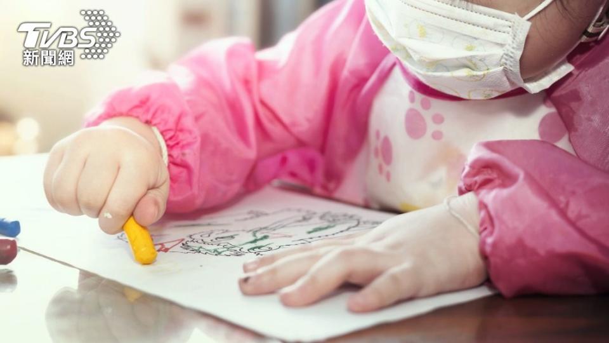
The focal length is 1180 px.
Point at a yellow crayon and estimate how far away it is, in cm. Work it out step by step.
Pixel: (139, 242)
Endpoints: (129, 217), (150, 263)
Size in the image = √((150 - 129)² + (263 - 217)²) = 51 px
Actual size ≈ 2.6 cm
Depth = focal length × actual size / size in the image = 1180 × 2.6 / 51 = 60.2 cm
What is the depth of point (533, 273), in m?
0.564
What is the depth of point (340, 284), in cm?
54.2
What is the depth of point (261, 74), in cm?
80.4
